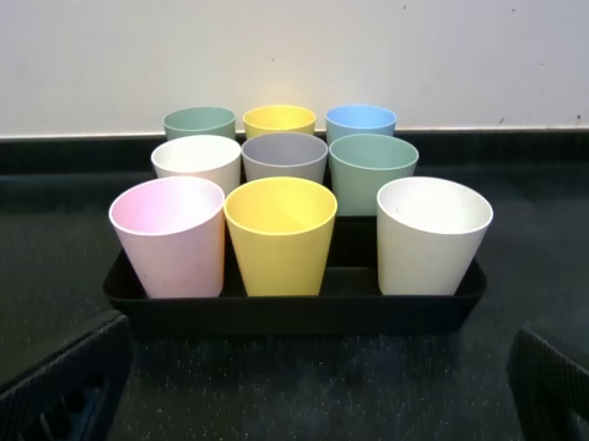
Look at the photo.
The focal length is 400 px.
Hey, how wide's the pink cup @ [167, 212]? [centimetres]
About 6.4cm.
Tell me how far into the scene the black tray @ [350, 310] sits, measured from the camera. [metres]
About 0.265m.
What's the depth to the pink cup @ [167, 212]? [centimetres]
About 29.0cm.
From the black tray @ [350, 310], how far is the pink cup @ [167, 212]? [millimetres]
About 148mm.
